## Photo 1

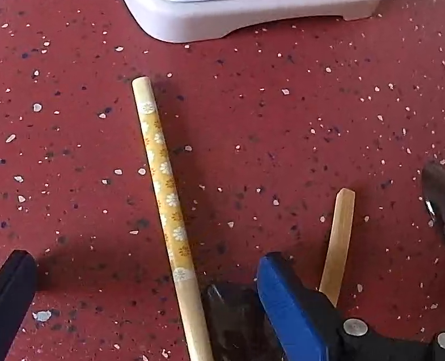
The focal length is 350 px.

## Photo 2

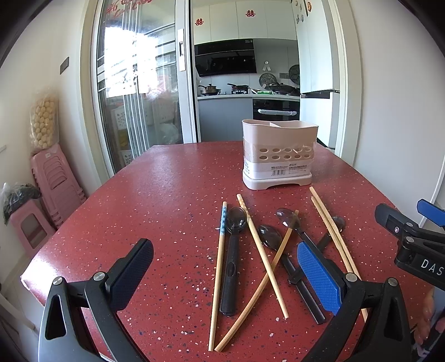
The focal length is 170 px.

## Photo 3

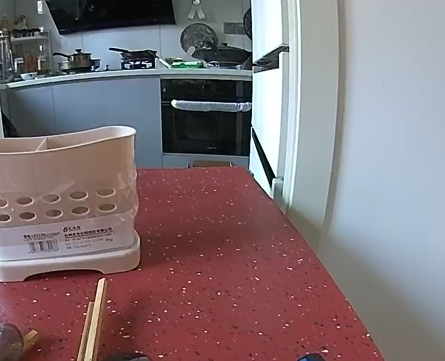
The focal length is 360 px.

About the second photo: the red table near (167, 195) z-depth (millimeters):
345
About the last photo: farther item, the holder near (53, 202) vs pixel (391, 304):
pixel (391, 304)
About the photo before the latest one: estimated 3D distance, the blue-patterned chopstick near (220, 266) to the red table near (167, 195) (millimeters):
213
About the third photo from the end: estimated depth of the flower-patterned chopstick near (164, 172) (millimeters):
123
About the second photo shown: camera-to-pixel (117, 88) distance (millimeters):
692
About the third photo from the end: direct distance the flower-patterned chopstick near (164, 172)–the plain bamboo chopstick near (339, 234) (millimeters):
71
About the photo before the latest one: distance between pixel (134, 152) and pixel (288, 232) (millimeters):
942
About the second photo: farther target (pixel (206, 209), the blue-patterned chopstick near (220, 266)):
pixel (206, 209)
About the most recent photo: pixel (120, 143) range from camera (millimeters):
293
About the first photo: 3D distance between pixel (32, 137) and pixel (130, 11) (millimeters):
80
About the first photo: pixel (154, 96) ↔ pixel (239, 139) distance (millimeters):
39
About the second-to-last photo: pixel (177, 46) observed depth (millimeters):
531
